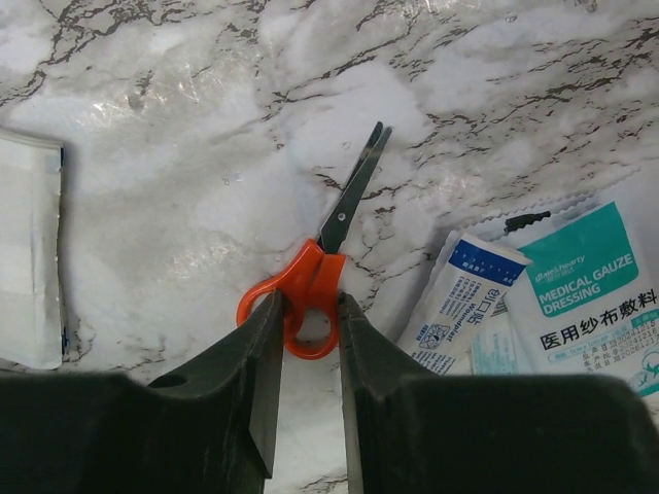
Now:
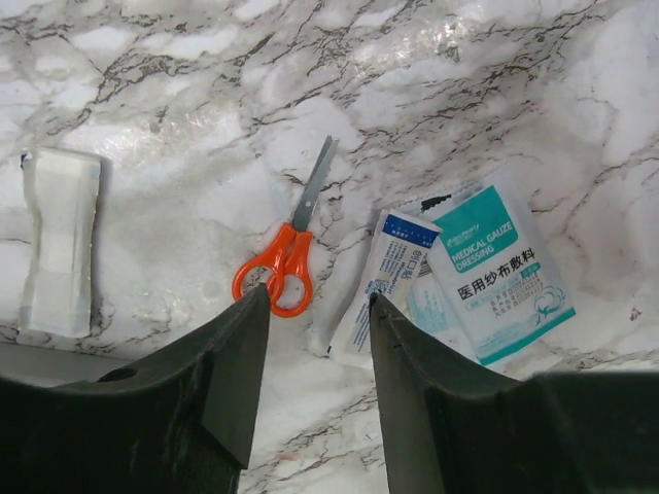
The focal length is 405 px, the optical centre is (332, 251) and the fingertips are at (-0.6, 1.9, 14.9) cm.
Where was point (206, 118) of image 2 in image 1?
[207, 91]
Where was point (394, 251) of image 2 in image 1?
[463, 290]
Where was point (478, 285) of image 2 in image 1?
[569, 334]
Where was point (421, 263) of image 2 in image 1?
[497, 305]
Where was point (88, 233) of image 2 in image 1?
[50, 243]
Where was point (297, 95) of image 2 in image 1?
[340, 59]
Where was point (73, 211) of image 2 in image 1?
[27, 216]
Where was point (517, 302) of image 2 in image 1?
[620, 356]
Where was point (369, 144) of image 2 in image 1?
[440, 136]
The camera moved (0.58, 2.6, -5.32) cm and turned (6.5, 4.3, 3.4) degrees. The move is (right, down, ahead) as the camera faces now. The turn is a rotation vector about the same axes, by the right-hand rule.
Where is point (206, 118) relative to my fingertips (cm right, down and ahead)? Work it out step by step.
Match in image 1: (207, 91)
Lens distortion: small
Corrected for the turn = (207, 91) rotated by (-6.5, -4.3, -3.4) degrees = (170, 147)
Parallax in x = 170 - 206 = -36 px
Pixels from centre = 170 - 332 = -162 px
Depth = (focal length * move right - pixels from centre * move ahead) / parallax = (405 * 0.58 - (-162) * (-5.32)) / (-36) = (234.9 - 861.84) / (-36) = -626.94 / (-36) = 17.4 cm
Right of the camera = (x - centre x) * depth / focal length = (206 - 332) * 17.4 / 405 = -5.4 cm
Down from the camera = (y - centre y) * depth / focal length = (118 - 251) * 17.4 / 405 = -5.7 cm
Offset = (right, down, depth) - fingertips = (-5.4, -5.7, 17.4) - (-0.6, 1.9, 14.9) = (-4.8, -7.6, 2.5) cm
Between the fingers? no
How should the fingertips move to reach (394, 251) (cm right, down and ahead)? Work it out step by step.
Match in image 1: (463, 290)
Lens distortion: small
Corrected for the turn = (463, 290) rotated by (-6.5, -4.3, -3.4) degrees = (435, 329)
Parallax in y = 329 - 251 = 78 px
Pixels from centre = 329 - 251 = 78 px
Depth = (focal length * move down - pixels from centre * move ahead) / parallax = (405 * 2.6 - 78 * (-5.32)) / 78 = (1053 - (-414.96)) / 78 = 1467.96 / 78 = 18.8 cm
Right of the camera = (x - centre x) * depth / focal length = (394 - 332) * 18.8 / 405 = 2.9 cm
Down from the camera = (y - centre y) * depth / focal length = (251 - 251) * 18.8 / 405 = 0.0 cm
Offset = (right, down, depth) - fingertips = (2.9, 0.0, 18.8) - (-0.6, 1.9, 14.9) = (3.5, -1.9, 3.9) cm
Between the fingers? no
